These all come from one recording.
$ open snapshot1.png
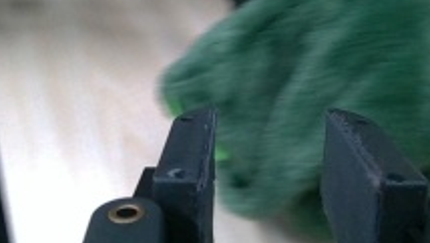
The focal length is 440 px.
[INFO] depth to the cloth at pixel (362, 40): 15.2 centimetres
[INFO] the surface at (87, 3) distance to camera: 32.6 centimetres
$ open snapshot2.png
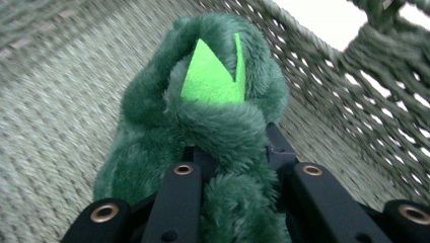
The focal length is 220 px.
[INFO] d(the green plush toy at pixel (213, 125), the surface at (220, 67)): 2.4 centimetres
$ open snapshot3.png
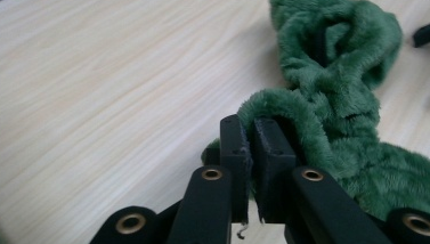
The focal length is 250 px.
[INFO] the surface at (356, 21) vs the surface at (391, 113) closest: The surface at (356, 21)
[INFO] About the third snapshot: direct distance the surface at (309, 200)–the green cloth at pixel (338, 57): 18.9 centimetres
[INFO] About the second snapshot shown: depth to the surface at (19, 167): 18.9 centimetres
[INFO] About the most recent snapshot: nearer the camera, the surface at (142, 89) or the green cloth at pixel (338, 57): The green cloth at pixel (338, 57)
